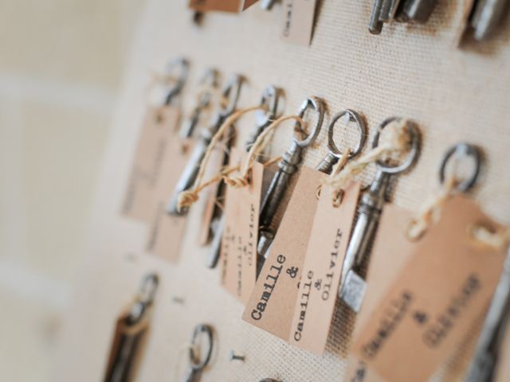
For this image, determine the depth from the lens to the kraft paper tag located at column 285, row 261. ~37.5 centimetres.
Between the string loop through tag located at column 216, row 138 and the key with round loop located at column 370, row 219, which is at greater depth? The string loop through tag.
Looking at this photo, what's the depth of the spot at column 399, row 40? ~36.2 centimetres.
